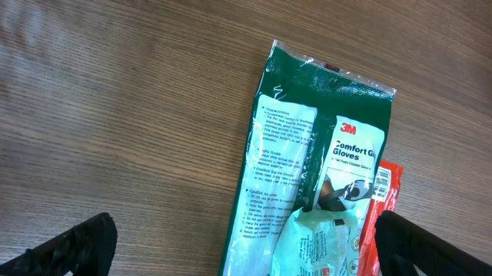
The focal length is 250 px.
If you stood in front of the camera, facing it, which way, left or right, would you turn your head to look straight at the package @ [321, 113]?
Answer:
left
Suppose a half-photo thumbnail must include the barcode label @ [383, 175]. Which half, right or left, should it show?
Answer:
right
